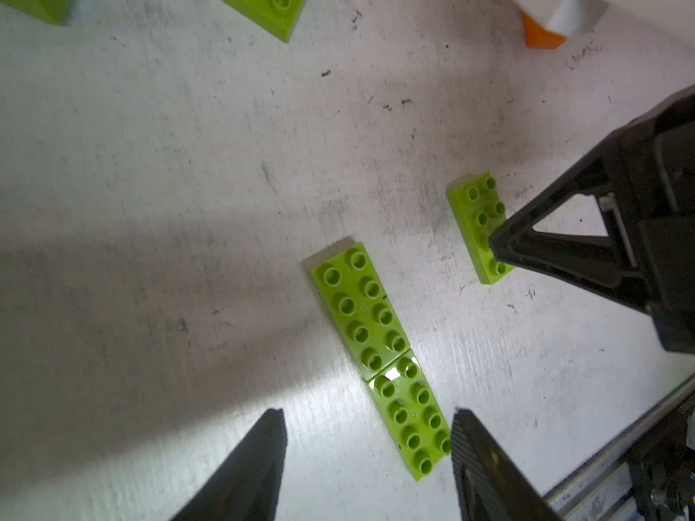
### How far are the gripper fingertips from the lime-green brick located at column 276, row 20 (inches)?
6.8 inches

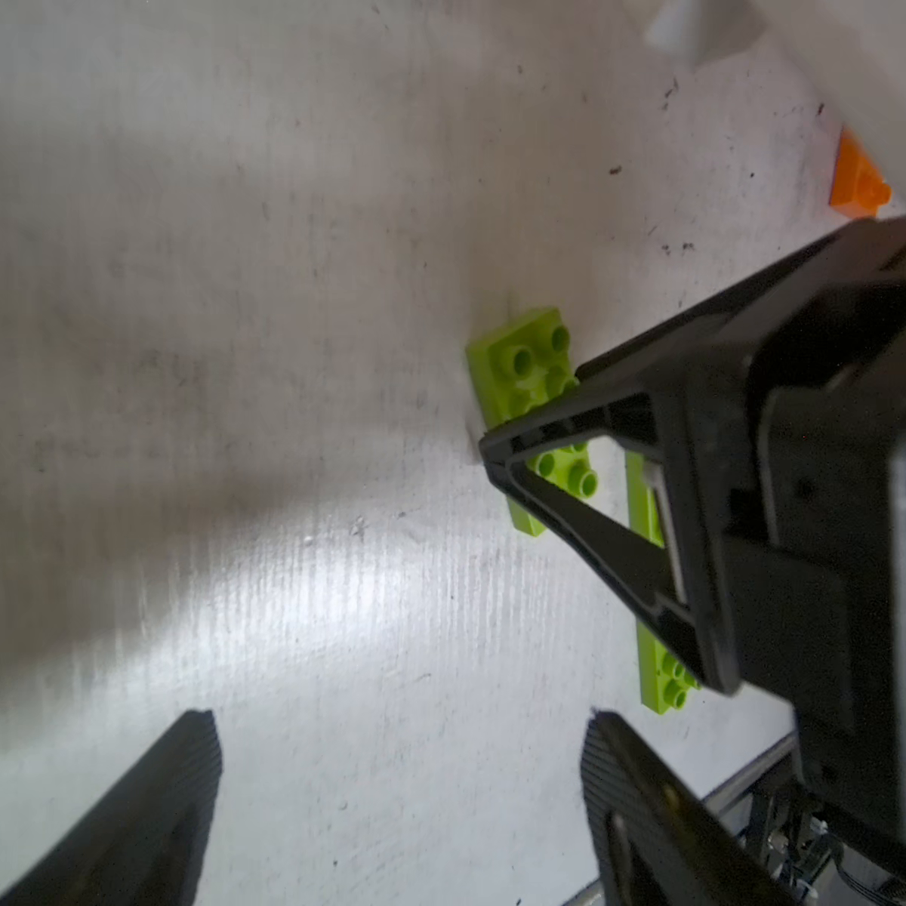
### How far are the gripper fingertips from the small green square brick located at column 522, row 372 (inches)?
3.9 inches

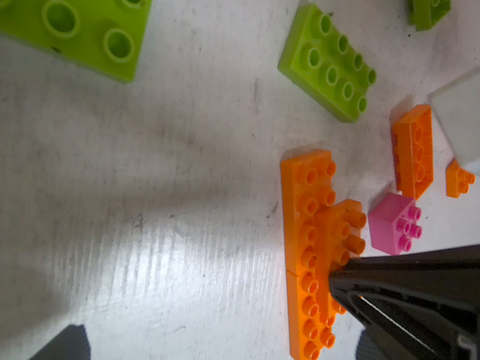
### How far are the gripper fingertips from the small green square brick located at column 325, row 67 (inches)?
4.9 inches

